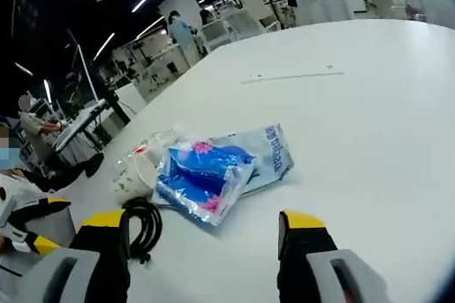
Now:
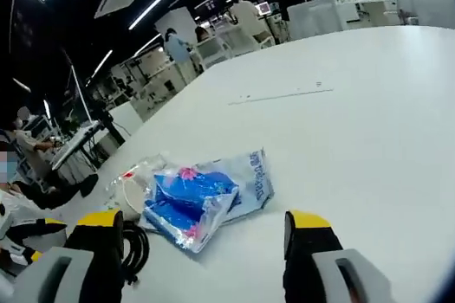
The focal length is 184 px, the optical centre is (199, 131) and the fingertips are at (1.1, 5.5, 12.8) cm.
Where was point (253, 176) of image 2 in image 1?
[270, 149]
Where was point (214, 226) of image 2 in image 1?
[234, 197]
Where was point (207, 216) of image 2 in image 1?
[229, 187]
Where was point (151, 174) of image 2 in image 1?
[164, 148]
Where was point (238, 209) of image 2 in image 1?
[257, 181]
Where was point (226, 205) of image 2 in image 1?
[245, 176]
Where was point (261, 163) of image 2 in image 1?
[278, 136]
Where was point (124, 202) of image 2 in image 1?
[136, 177]
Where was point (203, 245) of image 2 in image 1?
[222, 217]
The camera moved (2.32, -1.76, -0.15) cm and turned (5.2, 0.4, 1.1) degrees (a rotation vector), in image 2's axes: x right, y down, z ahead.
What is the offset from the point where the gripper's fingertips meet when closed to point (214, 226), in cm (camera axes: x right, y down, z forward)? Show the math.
Same point in image 1: (234, 197)
Lens distortion: too large to triangulate
Estimated depth: about 18.9 cm
Right of the camera: about 1.7 cm
Down from the camera: about 10.9 cm
From the fingertips = (right, down, depth) - fingertips = (1.7, 10.9, 18.9) - (1.1, 5.5, 12.8) = (0.6, 5.4, 6.1) cm
Would the fingertips close on that exact spot? no
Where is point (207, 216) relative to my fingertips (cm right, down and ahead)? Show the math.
Same point in image 1: (229, 187)
Lens distortion: small
Without the rotation = (229, 187) rotated by (-5.2, -0.4, -1.1) degrees = (230, 205)
Disparity in x = 230 - 207 = 23 px
Pixels from centre = 230 - 199 = 31 px
Depth = (focal length * move right - pixels from centre * move ahead) / disparity = (184 * 2.32 - 31 * (-0.15)) / 23 = (426.88 - (-4.65)) / 23 = 431.53 / 23 = 18.8 cm
Right of the camera: about 0.9 cm
Down from the camera: about 9.6 cm
From the fingertips = (right, down, depth) - fingertips = (0.9, 9.6, 18.8) - (1.1, 5.5, 12.8) = (-0.2, 4.1, 6.0) cm
Would the fingertips close on that exact spot? no
